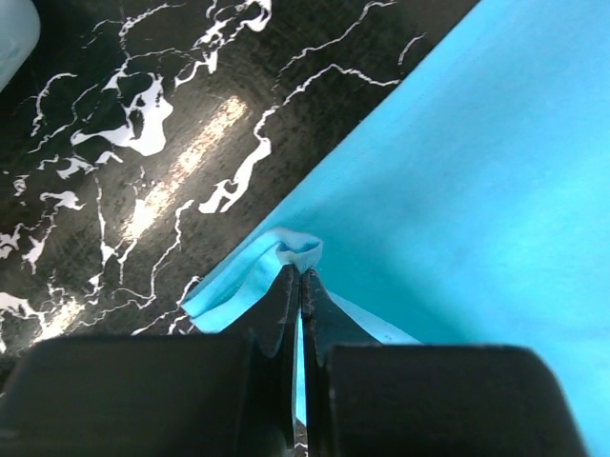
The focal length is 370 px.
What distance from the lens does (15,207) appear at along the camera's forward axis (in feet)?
0.66

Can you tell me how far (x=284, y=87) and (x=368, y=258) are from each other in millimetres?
96

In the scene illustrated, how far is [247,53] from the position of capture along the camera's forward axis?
0.18 meters

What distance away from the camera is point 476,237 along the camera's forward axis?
0.629 feet

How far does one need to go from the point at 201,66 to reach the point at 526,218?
179mm

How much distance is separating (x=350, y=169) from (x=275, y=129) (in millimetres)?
42

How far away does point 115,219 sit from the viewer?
201 millimetres

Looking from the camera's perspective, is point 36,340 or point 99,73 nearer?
point 99,73

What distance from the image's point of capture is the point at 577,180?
0.600ft

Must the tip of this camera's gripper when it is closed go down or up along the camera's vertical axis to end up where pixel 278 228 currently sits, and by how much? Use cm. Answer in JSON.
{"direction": "up", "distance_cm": 2.1}

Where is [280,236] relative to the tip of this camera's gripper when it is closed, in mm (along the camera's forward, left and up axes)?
(43, 11, 17)

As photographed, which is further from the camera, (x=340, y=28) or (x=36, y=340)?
(x=36, y=340)

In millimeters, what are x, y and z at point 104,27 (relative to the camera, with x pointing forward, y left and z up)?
(175, 96, 98)

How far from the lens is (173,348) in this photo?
0.04 m

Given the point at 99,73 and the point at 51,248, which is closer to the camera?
the point at 99,73

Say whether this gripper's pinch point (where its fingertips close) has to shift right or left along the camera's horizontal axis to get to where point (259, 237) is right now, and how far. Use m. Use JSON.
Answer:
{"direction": "left", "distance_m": 0.022}

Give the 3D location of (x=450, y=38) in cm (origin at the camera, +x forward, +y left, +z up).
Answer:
(16.8, -6.6, 8.9)

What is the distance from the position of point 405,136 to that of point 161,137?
0.12 m

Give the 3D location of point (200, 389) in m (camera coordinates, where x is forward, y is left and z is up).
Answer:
(0.042, 0.012, -0.018)

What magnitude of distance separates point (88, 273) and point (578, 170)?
26.7 centimetres

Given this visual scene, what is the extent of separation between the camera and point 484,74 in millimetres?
171

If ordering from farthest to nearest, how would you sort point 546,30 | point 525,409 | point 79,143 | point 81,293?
point 81,293 → point 79,143 → point 546,30 → point 525,409

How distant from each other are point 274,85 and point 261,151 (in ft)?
0.11

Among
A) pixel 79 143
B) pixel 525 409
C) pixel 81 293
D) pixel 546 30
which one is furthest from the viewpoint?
pixel 81 293

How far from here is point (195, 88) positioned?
0.18m

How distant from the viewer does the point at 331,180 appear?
186 mm

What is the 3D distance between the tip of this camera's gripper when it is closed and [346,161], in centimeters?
6.8
